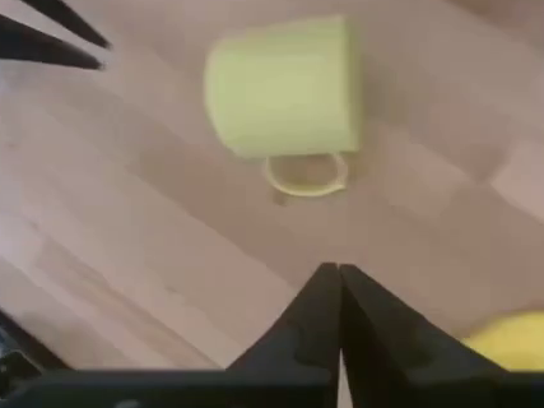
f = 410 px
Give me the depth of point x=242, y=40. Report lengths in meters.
0.241 meters

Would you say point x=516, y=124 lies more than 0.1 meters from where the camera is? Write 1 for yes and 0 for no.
1

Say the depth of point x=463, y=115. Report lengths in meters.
0.275 meters

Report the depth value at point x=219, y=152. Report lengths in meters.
0.328 meters

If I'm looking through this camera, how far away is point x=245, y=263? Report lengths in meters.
0.324 meters

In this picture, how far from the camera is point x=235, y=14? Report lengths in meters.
0.321 meters

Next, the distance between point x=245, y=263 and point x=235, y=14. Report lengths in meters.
0.190 meters

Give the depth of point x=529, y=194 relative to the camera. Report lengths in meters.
0.264 meters

